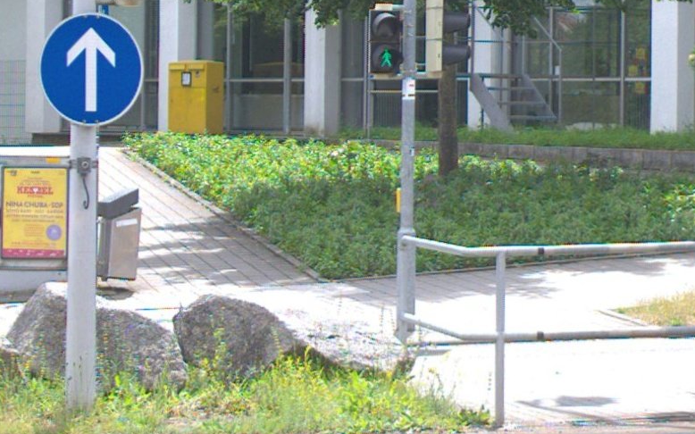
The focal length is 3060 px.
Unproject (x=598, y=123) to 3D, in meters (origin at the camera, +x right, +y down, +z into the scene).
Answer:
(3.74, -1.39, 45.69)

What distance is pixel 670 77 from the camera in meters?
46.6

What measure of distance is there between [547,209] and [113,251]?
15.2ft

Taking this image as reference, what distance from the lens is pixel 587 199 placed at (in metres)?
33.2

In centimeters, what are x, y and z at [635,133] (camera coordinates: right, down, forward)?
(396, -114, 4196)

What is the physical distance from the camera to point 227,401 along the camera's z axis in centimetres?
1704

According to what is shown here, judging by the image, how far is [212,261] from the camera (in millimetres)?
31821

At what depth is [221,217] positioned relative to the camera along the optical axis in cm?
3576

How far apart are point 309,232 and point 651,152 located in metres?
9.23

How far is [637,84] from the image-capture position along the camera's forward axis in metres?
45.0

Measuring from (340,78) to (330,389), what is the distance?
33300mm

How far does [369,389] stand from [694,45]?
27409 millimetres

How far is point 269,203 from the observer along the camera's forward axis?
3482 cm

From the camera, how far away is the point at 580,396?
66.0ft

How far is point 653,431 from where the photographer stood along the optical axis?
16.7 meters

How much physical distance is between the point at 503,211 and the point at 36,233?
555 centimetres

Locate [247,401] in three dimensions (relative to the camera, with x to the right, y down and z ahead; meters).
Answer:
(-0.55, 1.01, 16.91)
